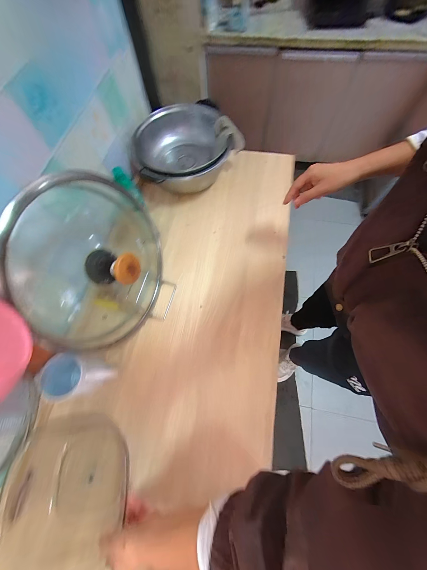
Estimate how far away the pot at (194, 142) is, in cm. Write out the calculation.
Edges: (215, 107), (151, 181)
Actual size ≈ 29.3 cm
Apparent size = √((215 - 151)² + (181 - 107)²) = 98 px
Focal length ≈ 210 px
Distance = focal length · actual size / apparent size = 210 · 29.3 / 98 = 62.8 cm
